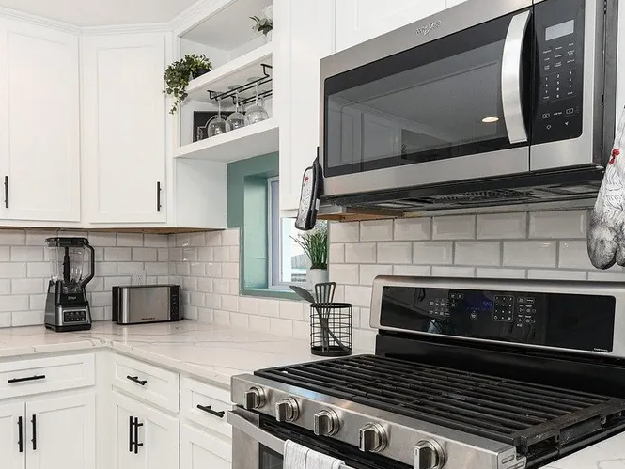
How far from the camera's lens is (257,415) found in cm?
150

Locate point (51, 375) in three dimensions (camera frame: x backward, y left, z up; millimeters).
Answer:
(-2249, 1087, -586)

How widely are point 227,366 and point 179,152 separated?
4.23 feet

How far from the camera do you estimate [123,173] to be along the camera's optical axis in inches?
109

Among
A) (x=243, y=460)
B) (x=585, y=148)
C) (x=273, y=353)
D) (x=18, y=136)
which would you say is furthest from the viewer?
(x=18, y=136)

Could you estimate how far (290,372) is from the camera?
159cm

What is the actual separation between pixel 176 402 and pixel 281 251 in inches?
40.7

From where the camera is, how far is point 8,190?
250 cm

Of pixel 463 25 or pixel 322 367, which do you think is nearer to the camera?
pixel 463 25

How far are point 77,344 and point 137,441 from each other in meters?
0.49

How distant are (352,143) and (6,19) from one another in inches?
73.2

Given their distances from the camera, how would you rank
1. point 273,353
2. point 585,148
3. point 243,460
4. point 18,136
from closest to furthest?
point 585,148 → point 243,460 → point 273,353 → point 18,136

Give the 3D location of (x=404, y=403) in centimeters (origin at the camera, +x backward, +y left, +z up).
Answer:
(-124, -20, -37)

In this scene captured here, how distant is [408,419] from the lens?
3.70 ft

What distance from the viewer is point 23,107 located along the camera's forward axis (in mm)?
2570

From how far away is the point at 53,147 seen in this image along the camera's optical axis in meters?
2.66

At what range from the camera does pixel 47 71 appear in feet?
8.69

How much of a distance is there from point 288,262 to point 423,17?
1.44m

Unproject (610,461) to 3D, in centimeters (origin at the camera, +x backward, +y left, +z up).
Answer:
(-106, -53, -41)

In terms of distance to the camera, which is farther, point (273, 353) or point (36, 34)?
point (36, 34)

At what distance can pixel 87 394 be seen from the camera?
92.8 inches

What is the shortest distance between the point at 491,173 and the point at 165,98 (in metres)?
1.90

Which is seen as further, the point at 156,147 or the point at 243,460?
the point at 156,147
